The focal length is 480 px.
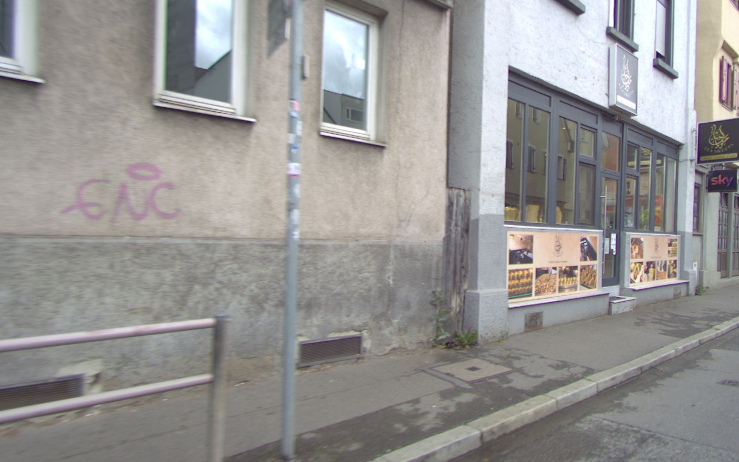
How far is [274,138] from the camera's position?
14.7 ft

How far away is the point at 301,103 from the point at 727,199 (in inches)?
610

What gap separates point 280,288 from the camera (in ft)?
14.9

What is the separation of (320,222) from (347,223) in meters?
0.32

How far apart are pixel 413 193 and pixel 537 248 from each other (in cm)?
277

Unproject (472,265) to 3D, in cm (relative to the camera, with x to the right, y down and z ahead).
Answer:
(136, 43, 631)

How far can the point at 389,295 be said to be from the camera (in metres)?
5.34

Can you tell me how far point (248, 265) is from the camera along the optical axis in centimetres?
434

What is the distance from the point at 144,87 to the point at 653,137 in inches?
406

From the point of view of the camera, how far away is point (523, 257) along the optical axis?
22.9 feet

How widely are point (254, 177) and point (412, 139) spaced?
1.98 metres

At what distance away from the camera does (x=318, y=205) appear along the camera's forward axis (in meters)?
4.82

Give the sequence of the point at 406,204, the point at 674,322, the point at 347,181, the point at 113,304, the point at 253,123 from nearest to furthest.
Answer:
the point at 113,304 → the point at 253,123 → the point at 347,181 → the point at 406,204 → the point at 674,322

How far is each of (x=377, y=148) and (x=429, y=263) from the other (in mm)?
1465

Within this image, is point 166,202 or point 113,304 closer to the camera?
point 113,304

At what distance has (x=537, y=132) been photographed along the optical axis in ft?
33.1

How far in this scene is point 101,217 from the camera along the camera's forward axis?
12.0 ft

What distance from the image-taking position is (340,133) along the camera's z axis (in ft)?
16.9

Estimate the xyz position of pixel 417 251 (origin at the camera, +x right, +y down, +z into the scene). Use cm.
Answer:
(57, 23, 559)

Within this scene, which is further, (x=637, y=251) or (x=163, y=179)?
(x=637, y=251)

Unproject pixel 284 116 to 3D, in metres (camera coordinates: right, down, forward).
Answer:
(-0.79, -1.03, 4.55)

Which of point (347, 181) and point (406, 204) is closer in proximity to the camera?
point (347, 181)

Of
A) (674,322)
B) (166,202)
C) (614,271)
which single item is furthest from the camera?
(614,271)
